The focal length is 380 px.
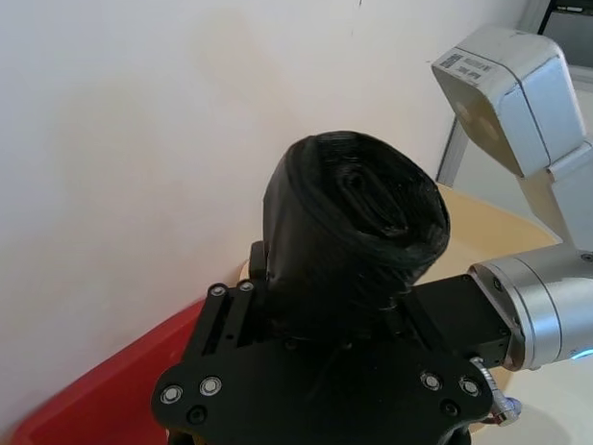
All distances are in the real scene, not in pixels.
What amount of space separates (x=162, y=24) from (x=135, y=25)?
0.017 metres

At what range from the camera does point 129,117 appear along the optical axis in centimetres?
22.1

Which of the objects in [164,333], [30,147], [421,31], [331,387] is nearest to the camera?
[331,387]

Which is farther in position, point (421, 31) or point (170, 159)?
point (421, 31)

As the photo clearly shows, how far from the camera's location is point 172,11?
0.214m

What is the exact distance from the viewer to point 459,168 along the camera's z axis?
0.954m

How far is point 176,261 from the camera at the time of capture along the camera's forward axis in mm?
304

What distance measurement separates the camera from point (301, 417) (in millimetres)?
100

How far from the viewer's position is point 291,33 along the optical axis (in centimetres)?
30.2

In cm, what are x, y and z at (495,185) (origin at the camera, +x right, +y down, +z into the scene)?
(48.6, -9.1, 91.4)

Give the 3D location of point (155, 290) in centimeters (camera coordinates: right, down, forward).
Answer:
(-11.1, 5.4, 29.7)

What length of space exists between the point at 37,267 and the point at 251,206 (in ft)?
0.609

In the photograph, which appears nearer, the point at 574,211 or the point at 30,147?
the point at 574,211

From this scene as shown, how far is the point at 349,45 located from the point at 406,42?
0.474ft

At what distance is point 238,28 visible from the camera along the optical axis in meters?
0.257

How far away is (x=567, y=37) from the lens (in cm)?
91.4

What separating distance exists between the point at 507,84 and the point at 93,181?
0.694 feet

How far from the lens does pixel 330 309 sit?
0.113 meters

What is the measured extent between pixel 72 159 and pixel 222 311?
13.1 cm

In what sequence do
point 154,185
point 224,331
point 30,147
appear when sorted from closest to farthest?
point 224,331, point 30,147, point 154,185

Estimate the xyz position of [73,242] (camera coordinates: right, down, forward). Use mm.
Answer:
(-133, 12, 225)
